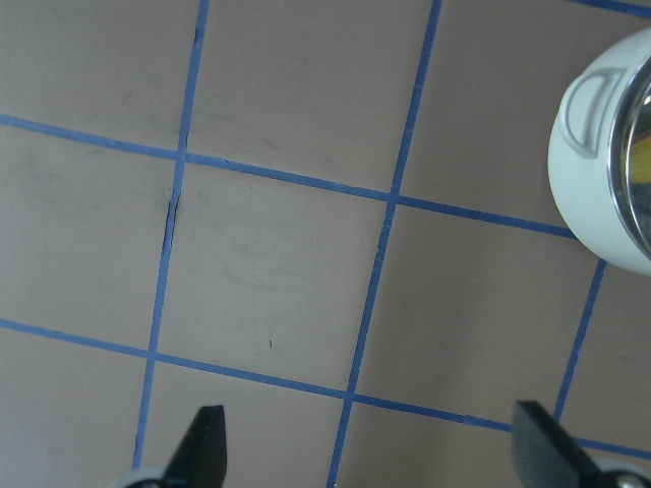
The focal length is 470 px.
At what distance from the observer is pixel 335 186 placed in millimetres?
516

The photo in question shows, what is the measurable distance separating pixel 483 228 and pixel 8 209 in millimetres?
538

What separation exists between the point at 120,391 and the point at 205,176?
0.922 ft

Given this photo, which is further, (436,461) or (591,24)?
(436,461)

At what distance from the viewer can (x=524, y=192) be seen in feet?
1.663

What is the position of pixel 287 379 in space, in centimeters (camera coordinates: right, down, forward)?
(-5.0, 16.0, 55.2)

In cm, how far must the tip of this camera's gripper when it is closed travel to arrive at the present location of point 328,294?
37.4

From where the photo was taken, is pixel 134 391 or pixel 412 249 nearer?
pixel 412 249

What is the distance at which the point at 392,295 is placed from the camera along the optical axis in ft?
1.741

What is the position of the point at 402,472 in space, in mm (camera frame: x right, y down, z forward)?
(86, 274, 562)

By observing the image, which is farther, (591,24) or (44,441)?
(44,441)

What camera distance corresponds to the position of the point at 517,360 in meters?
0.535

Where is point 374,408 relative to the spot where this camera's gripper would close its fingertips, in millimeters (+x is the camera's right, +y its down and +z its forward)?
(41, 135, 391)

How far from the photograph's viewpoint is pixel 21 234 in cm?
54.2

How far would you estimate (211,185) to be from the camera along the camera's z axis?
523 millimetres

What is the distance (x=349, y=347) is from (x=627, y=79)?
36.9 cm

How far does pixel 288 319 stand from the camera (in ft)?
1.774

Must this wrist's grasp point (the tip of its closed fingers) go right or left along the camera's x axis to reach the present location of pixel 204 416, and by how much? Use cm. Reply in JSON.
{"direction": "left", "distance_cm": 4.8}

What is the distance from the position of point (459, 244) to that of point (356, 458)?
0.924ft

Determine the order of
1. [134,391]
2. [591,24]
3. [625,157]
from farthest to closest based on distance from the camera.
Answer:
[134,391]
[591,24]
[625,157]

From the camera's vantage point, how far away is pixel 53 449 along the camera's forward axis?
1.906ft

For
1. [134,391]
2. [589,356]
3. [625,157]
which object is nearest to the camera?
[625,157]

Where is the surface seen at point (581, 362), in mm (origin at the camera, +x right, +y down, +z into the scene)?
(284, 135, 531)

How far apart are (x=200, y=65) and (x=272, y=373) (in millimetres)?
354

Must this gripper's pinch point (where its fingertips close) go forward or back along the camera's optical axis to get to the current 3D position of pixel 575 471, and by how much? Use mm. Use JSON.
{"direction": "back", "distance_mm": 51}

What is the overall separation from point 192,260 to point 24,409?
0.946 feet

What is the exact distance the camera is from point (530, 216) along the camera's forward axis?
51.0 centimetres
